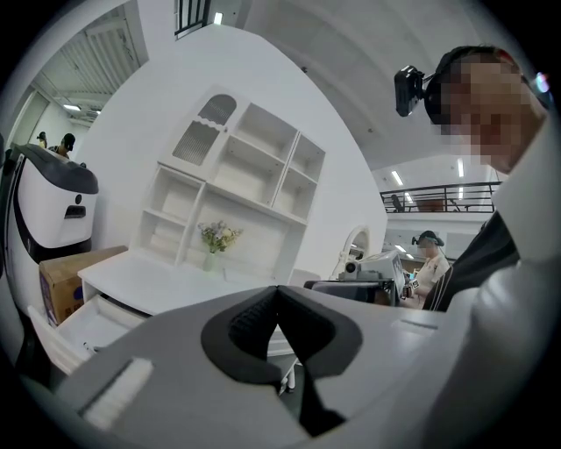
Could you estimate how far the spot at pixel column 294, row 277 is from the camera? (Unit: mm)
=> About 1145 millimetres
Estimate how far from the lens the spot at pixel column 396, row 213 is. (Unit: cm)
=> About 382.9 centimetres
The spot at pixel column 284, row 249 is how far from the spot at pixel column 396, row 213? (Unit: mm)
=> About 5091 millimetres
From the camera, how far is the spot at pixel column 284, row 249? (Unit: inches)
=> About 41.6 inches
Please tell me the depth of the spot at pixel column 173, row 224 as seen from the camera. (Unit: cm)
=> About 77.1 centimetres
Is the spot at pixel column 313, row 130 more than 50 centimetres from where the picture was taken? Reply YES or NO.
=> YES
